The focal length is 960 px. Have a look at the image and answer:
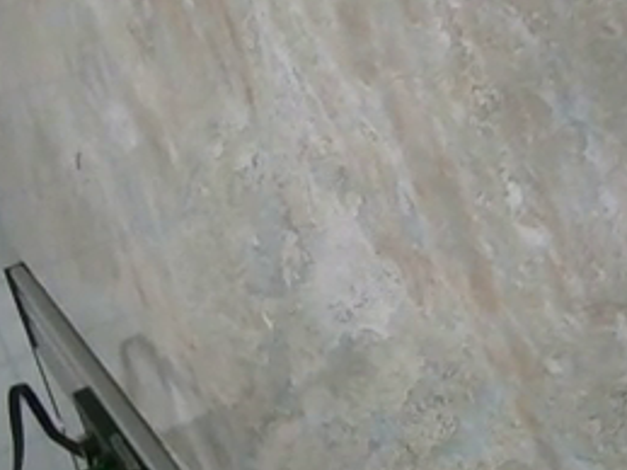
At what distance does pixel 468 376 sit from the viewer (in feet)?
0.53

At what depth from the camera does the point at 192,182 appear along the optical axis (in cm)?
27.1

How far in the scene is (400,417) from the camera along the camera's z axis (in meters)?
0.20

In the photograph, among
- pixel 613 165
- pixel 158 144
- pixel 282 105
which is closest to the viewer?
pixel 613 165

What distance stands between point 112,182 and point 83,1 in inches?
3.00

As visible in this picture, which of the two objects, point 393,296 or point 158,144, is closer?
point 393,296

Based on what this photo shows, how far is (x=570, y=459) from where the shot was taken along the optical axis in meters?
0.14

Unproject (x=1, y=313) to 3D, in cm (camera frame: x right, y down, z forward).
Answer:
(-25.2, 6.3, 84.3)

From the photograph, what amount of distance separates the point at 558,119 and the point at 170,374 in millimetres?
300

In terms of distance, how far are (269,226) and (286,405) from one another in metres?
0.06

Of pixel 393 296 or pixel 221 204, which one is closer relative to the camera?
pixel 393 296

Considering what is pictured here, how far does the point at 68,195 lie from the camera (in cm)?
45.3

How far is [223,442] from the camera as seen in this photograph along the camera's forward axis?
352 millimetres

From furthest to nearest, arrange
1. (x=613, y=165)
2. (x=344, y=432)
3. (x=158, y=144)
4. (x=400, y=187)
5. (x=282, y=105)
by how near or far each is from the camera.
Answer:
(x=158, y=144) → (x=344, y=432) → (x=282, y=105) → (x=400, y=187) → (x=613, y=165)

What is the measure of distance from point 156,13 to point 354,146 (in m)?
0.10

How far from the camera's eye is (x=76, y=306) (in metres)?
0.57

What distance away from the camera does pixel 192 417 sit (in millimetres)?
385

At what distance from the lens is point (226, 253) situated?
266mm

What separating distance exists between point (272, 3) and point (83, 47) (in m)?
0.16

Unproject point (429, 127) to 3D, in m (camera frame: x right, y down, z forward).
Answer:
(0.018, -0.016, 0.145)

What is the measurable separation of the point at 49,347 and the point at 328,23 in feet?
1.99

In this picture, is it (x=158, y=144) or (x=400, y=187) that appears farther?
(x=158, y=144)

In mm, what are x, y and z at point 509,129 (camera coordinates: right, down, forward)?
(26, -14, 126)
